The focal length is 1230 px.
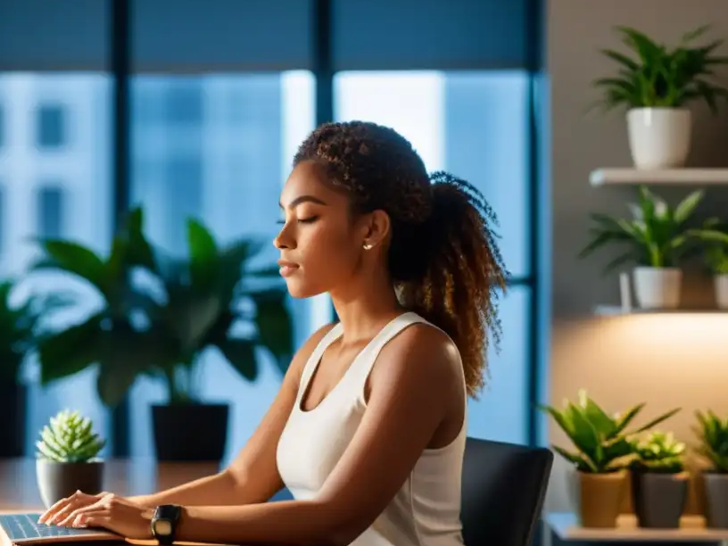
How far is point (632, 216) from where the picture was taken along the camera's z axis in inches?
156

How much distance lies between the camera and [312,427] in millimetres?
2001

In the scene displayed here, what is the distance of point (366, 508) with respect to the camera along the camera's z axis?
1796 mm

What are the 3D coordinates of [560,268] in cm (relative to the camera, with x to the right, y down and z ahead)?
(64, -2, 397)

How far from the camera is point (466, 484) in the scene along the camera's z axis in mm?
2157

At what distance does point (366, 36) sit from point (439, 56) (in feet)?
0.90

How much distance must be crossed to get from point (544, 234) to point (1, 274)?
77.1 inches

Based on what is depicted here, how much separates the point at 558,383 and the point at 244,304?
122 cm

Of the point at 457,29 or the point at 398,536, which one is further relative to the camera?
the point at 457,29

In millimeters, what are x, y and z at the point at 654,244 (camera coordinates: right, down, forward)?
(873, -84, 3694)

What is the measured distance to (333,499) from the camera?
178 centimetres

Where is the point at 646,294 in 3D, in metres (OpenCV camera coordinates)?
(0.85, 0.07, 3.70)

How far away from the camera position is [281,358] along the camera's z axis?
3865mm

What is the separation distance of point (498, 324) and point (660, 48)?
1.75m

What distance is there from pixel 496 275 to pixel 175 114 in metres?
2.53

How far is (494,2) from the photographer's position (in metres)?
4.43

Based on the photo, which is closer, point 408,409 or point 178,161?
point 408,409

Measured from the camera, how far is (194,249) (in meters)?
3.88

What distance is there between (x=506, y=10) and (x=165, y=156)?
1344 millimetres

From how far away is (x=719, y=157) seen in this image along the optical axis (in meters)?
3.96
